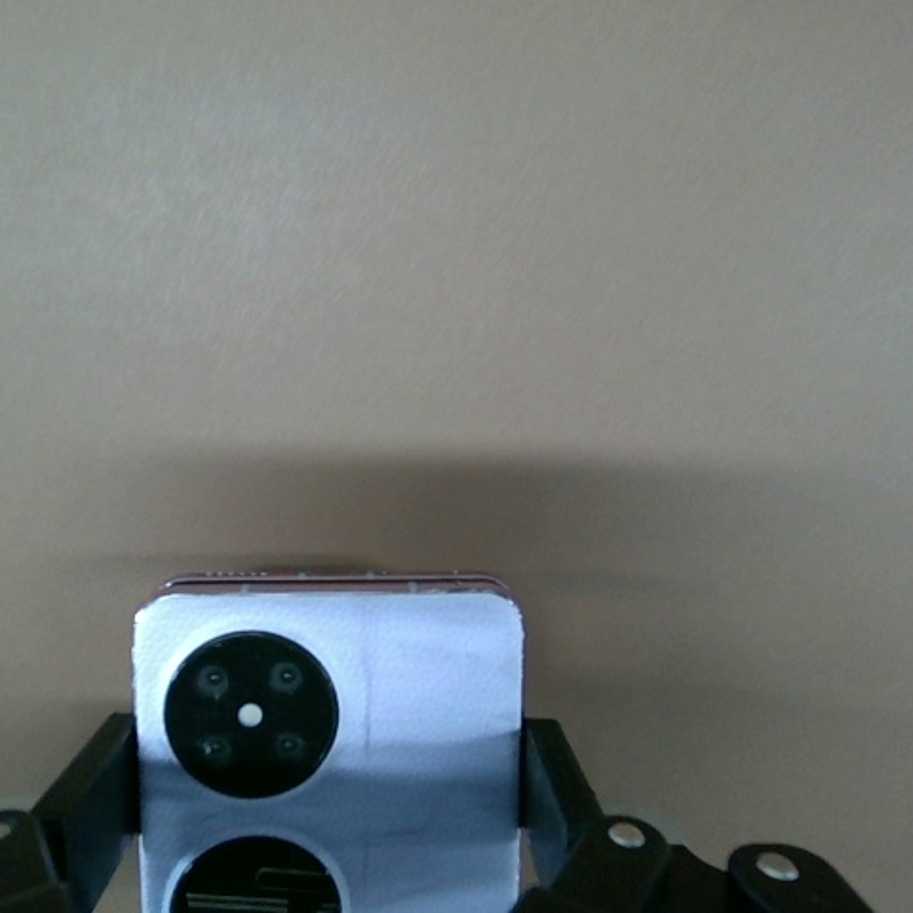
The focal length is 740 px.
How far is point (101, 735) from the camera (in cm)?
14.2
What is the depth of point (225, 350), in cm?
17.6
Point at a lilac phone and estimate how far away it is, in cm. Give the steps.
Pixel: (330, 742)
Endpoints: (139, 743), (518, 743)
Span in the image = 518 − 139 = 379 px
True span ≈ 7.1 cm
Depth = focal length × true span ÷ span in the image = 740 × 7.1 ÷ 379 = 13.9 cm
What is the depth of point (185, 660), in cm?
13.5
